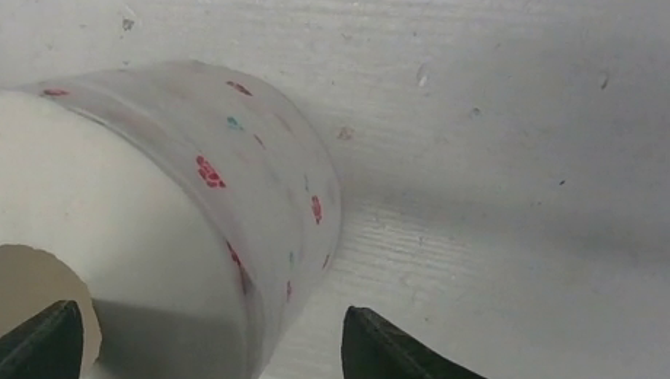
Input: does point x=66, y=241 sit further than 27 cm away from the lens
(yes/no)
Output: No
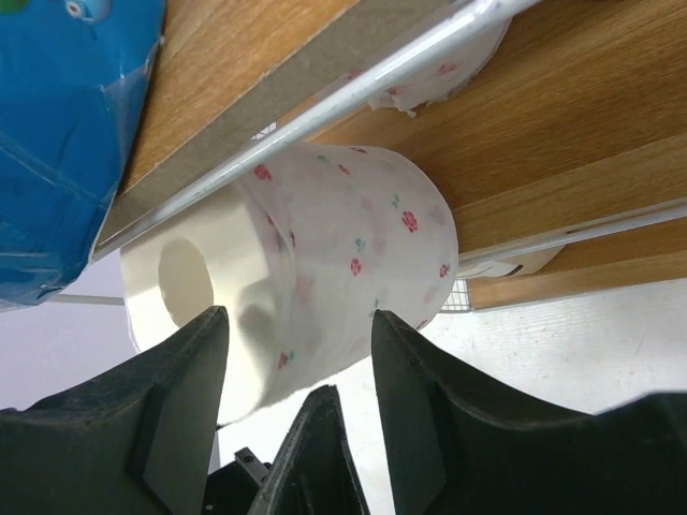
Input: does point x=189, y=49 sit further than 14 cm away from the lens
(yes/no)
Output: No
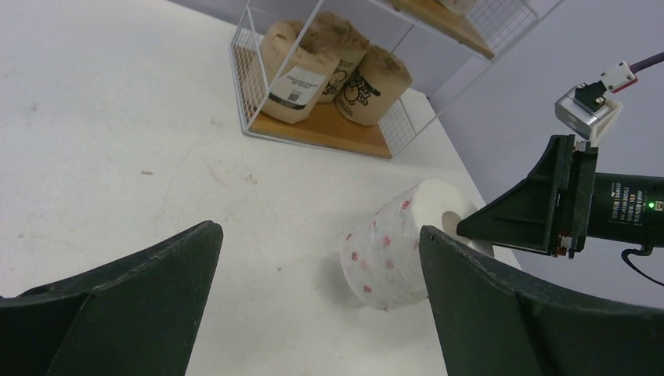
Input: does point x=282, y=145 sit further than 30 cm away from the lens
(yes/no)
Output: Yes
